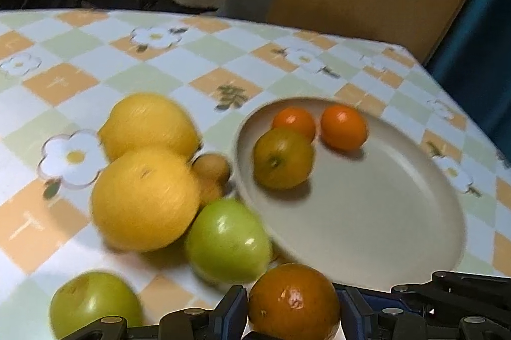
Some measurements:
Planning a pinch grasp on the green apple located at x=229, y=248: how wide is it? Reply in plain English.
=> The green apple located at x=229, y=248 is approximately 0.043 metres in width.
Measure the straight-line distance from the beige plate located at x=377, y=216 to the orange located at x=344, y=130. Reply in plain English.
=> The segment joining the beige plate located at x=377, y=216 and the orange located at x=344, y=130 has a length of 0.078 metres.
Along the viewing direction, how far away is the beige plate located at x=377, y=216? Reply in plain English.
=> The distance from the camera to the beige plate located at x=377, y=216 is 0.292 metres.
